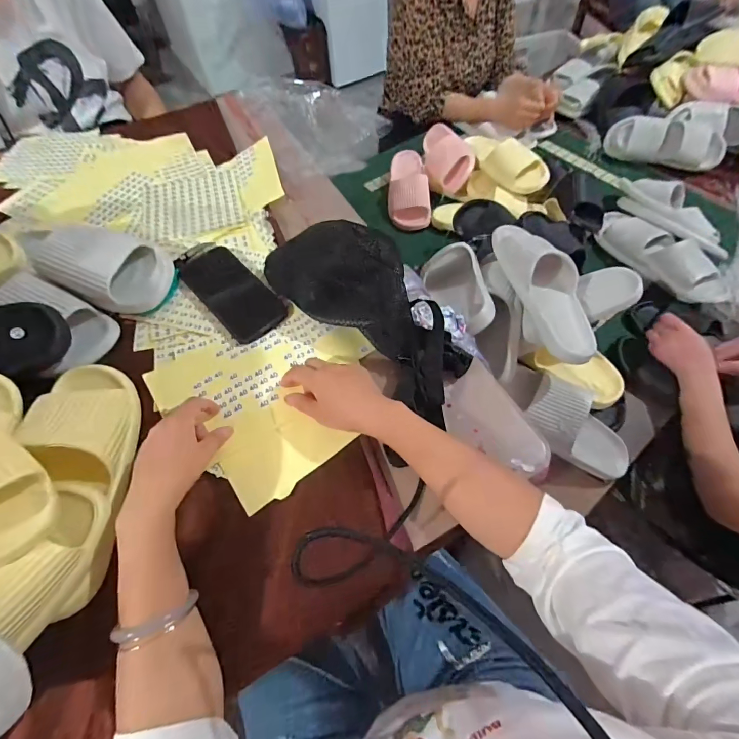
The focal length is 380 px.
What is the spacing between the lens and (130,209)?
0.659 meters

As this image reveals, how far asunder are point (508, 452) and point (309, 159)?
641mm

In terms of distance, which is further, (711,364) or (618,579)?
(711,364)

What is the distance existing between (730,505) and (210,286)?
0.882 meters

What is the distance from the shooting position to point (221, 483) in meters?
0.416

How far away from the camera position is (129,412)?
44.4 centimetres

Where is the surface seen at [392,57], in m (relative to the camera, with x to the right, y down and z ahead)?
(0.074, -1.018, 1.259)

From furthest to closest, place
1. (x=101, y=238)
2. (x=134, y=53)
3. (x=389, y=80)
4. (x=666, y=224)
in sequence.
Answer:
(x=389, y=80) → (x=134, y=53) → (x=666, y=224) → (x=101, y=238)

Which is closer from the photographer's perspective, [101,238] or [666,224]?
[101,238]

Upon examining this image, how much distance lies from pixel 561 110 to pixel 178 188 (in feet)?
4.009

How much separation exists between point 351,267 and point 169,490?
32.1cm

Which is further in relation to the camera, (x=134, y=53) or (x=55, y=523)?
(x=134, y=53)

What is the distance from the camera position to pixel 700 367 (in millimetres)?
682

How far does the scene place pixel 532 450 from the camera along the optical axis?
1.416ft

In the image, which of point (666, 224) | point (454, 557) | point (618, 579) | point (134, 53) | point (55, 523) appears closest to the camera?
point (618, 579)

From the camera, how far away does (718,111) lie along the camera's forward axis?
1081 millimetres

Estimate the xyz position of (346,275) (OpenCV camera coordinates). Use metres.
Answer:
(-0.030, -0.121, 0.494)

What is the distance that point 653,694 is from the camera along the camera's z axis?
235 millimetres

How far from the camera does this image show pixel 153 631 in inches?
12.14

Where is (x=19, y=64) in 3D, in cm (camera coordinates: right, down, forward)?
(-81.3, -71.0, 89.4)

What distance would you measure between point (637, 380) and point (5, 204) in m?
1.215

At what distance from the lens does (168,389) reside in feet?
1.560

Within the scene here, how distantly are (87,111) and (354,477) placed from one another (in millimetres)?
1215
